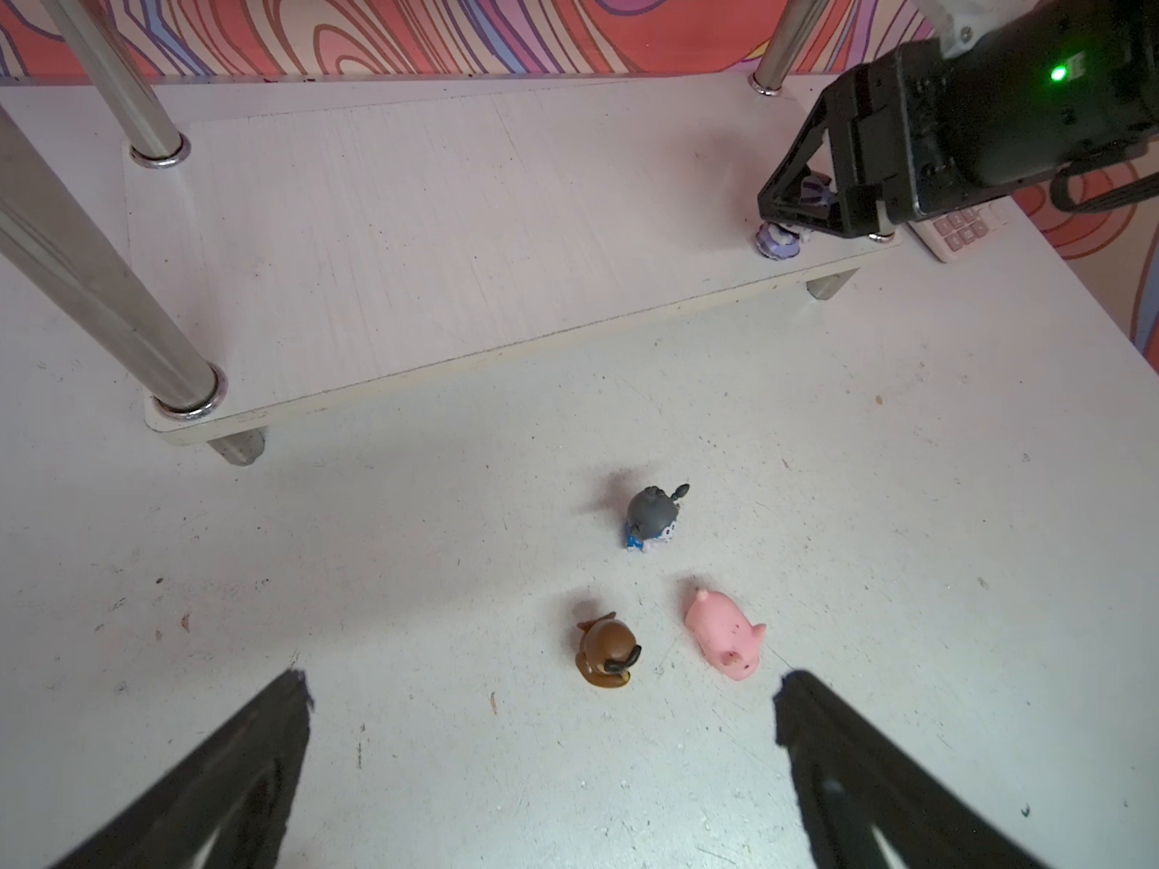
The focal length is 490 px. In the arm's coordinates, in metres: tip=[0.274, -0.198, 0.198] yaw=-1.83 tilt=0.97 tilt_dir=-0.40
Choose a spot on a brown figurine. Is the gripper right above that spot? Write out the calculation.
Brown figurine: at (608, 649)
Going straight down, the gripper lands at: (473, 701)
Error right in the image ≈ 0.062 m
Error up in the image ≈ 0.021 m
Image right, in the arm's axes = (cos(yaw), sin(yaw)) = (cos(-1.83), sin(-1.83)) = (-0.256, -0.967)
Image up, in the arm's axes = (-sin(yaw), cos(yaw)) = (0.967, -0.256)
Move = error right * image right + error up * image up = 0.062 * (-0.256, -0.967) + 0.021 * (0.967, -0.256) = (0.004, -0.065) m
Target = tip + move = (0.274, -0.198) + (0.004, -0.065) = (0.278, -0.263) m
Length of the move = sqrt(0.004^2 + (-0.065)^2) = 0.065 m
Lined up (within 0.02 m)? 0.065 >= 0.02, so no
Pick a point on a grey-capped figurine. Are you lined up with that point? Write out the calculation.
Grey-capped figurine: at (652, 511)
Going straight down, the gripper lands at: (473, 701)
Error right in the image ≈ 0.091 m
Error up in the image ≈ 0.088 m
Image right, in the arm's axes = (cos(yaw), sin(yaw)) = (cos(-1.83), sin(-1.83)) = (-0.256, -0.967)
Image up, in the arm's axes = (-sin(yaw), cos(yaw)) = (0.967, -0.256)
Move = error right * image right + error up * image up = 0.091 * (-0.256, -0.967) + 0.088 * (0.967, -0.256) = (0.062, -0.111) m
Target = tip + move = (0.274, -0.198) + (0.062, -0.111) = (0.336, -0.309) m
Length of the move = sqrt(0.062^2 + (-0.111)^2) = 0.127 m
Lined up (within 0.02 m)? 0.127 >= 0.02, so no
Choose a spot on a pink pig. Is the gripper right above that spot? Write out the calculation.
Pink pig: at (729, 641)
Going straight down, the gripper lands at: (473, 701)
Error right in the image ≈ 0.137 m
Error up in the image ≈ 0.027 m
Image right, in the arm's axes = (cos(yaw), sin(yaw)) = (cos(-1.83), sin(-1.83)) = (-0.256, -0.967)
Image up, in the arm's axes = (-sin(yaw), cos(yaw)) = (0.967, -0.256)
Move = error right * image right + error up * image up = 0.137 * (-0.256, -0.967) + 0.027 * (0.967, -0.256) = (-0.009, -0.139) m
Target = tip + move = (0.274, -0.198) + (-0.009, -0.139) = (0.265, -0.337) m
Length of the move = sqrt((-0.009)^2 + (-0.139)^2) = 0.139 m
Lined up (within 0.02 m)? 0.139 >= 0.02, so no
